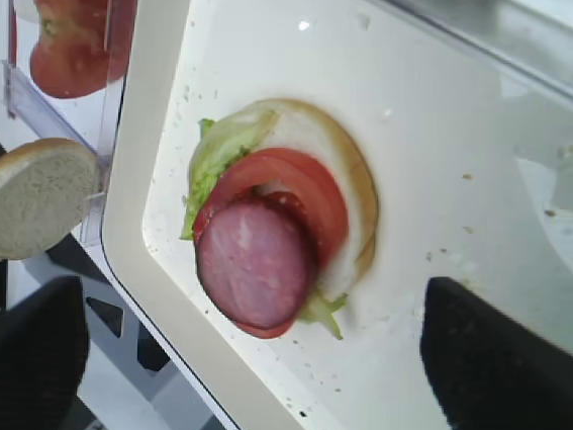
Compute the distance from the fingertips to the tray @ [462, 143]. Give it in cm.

9.7 cm

